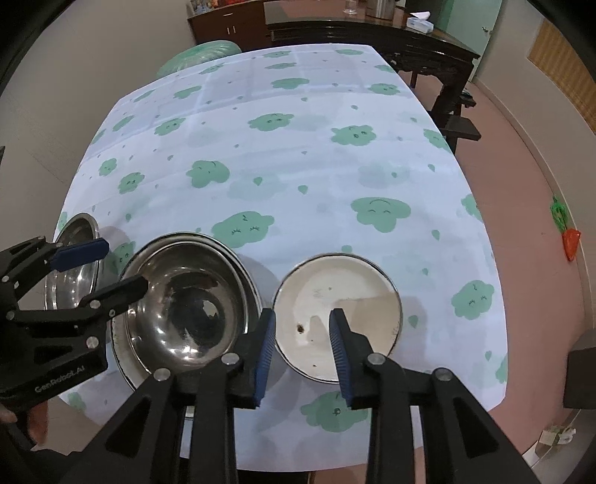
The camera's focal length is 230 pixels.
Operator: Check whether the round white enamel bowl at pixel [323, 288] lies at a greater depth than the point at [240, 274]. True or false?
Robot: True.
Operator: How far away from the viewer does the point at [178, 395] sit? [cm]
Robot: 6.4 centimetres.
Operator: For this image, determine the depth of the point at [261, 431]. [cm]
Robot: 18.0 centimetres.
Operator: Is it the case that the point at [217, 372] is closer to the camera than the point at [489, 280]? True or false?
Robot: True.
Operator: Looking at this photo, what's the depth of the point at [261, 319]? [cm]
Robot: 11.0 centimetres.
Operator: In this picture, how far from the camera is the point at [450, 223]? [cm]
Robot: 23.9 centimetres.
